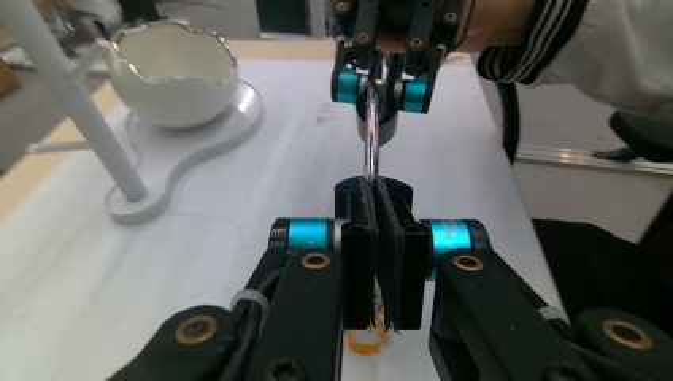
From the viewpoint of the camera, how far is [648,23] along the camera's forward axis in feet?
0.851

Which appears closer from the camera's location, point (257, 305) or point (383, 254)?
point (257, 305)

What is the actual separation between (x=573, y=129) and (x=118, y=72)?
1559 mm

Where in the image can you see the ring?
[372, 156]

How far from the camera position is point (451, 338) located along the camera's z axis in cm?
7.1

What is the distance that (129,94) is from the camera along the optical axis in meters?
0.340

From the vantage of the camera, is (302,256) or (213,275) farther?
(213,275)

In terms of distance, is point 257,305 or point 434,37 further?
point 434,37

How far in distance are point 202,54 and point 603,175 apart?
136.1 cm

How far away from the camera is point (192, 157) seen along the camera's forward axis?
1.242 ft

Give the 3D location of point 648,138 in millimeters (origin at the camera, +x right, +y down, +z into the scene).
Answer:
(347, -58, 380)

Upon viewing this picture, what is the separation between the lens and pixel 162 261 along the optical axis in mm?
299

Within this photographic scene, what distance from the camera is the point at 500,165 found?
1.224 ft

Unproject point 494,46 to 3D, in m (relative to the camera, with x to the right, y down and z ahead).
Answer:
(0.132, -0.121, 0.288)

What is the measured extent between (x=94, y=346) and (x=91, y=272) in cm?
6.9

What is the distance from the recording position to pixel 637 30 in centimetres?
26.4

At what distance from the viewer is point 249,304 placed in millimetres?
63

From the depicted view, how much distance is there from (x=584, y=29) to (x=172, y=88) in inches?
14.35
